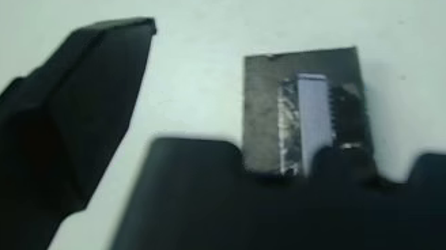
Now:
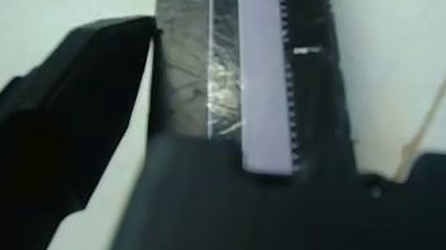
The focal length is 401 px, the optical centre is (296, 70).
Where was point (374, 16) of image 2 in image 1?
[404, 104]
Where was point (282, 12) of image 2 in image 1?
[331, 116]
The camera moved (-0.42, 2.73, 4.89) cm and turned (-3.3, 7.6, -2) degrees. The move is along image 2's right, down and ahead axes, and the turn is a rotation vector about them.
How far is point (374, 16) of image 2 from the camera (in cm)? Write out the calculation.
Match in image 1: (404, 104)
Lens distortion: small
Corrected for the turn = (404, 104) rotated by (3.3, -7.6, 2) degrees = (348, 83)
Shift in y = 83 - 16 = 67 px
Pixels from centre = 83 - 70 = 13 px
Depth = (focal length * move down - pixels from centre * move ahead) / shift = (401 * 2.73 - 13 * 4.89) / 67 = (1094.73 - 63.57) / 67 = 1031.16 / 67 = 15.4 cm
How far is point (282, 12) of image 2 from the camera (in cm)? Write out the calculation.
Match in image 1: (331, 116)
Lens distortion: small
Corrected for the turn = (331, 116) rotated by (3.3, -7.6, 2) degrees = (276, 93)
Shift in y = 93 - 12 = 81 px
Pixels from centre = 93 - 70 = 23 px
Depth = (focal length * move down - pixels from centre * move ahead) / shift = (401 * 2.73 - 23 * 4.89) / 81 = (1094.73 - 112.47) / 81 = 982.26 / 81 = 12.1 cm
